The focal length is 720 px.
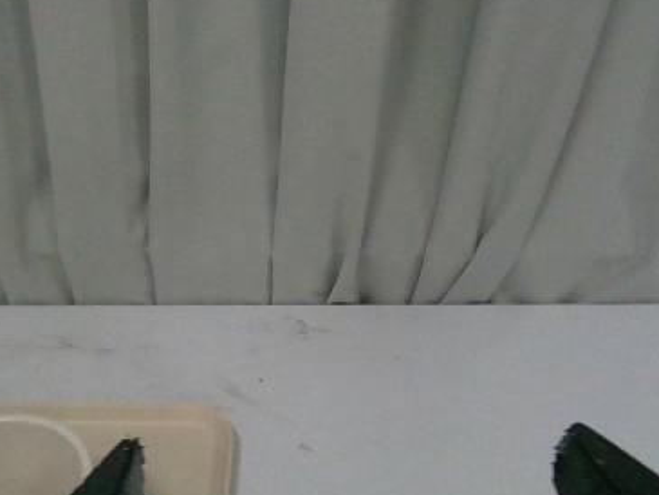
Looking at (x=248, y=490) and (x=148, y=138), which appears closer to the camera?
(x=248, y=490)

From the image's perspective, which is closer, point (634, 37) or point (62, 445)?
point (62, 445)

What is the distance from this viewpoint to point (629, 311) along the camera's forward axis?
0.66 m

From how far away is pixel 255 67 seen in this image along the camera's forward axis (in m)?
0.51

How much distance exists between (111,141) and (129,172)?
0.03m

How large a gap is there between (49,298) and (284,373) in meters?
0.23

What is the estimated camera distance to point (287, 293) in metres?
0.63

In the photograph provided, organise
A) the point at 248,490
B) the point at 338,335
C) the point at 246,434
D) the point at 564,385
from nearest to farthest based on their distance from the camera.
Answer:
the point at 248,490 < the point at 246,434 < the point at 564,385 < the point at 338,335

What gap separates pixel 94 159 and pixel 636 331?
46.9 centimetres

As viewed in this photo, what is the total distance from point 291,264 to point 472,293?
163mm

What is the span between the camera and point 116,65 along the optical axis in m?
0.49

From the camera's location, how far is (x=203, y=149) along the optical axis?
0.54 metres

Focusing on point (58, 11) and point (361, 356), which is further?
point (361, 356)

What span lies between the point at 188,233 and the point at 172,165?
66 mm

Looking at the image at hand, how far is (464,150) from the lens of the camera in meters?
0.56

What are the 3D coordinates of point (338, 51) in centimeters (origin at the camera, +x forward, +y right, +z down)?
(50.2, 0.5, -13.4)

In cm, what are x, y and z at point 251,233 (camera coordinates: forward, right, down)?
(59.0, -6.5, -1.1)

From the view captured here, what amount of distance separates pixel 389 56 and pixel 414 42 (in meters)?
0.03

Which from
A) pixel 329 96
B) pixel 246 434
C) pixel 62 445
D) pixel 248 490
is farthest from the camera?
pixel 329 96

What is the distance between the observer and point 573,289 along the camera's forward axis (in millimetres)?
661

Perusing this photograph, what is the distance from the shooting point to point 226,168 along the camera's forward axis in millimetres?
552

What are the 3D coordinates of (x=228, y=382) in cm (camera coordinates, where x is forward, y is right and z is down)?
(53.7, -7.7, 10.2)

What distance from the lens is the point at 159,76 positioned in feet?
1.62
